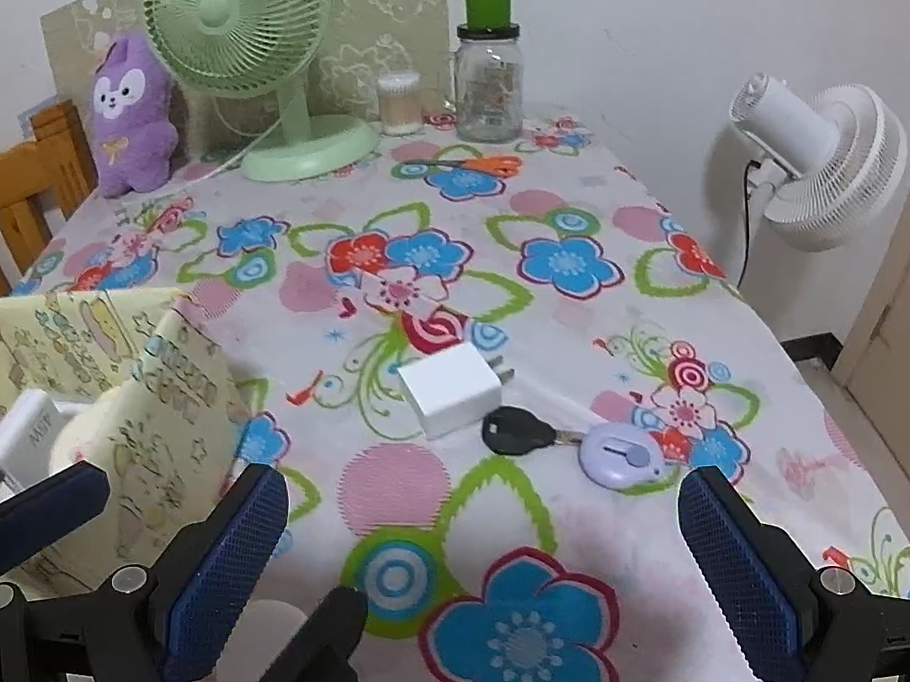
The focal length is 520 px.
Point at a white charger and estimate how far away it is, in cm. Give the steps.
Pixel: (450, 388)
Endpoints: (410, 405), (496, 371)
Span in the image = √((496 − 410)² + (405 − 371)²) = 92 px
True span ≈ 4.9 cm
Depth = focal length × true span / span in the image = 520 × 4.9 / 92 = 27.7 cm
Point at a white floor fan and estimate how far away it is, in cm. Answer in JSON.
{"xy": [833, 153], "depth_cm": 58.4}
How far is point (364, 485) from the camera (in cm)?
25.1
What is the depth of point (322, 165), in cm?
53.7
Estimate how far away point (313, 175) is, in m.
0.533
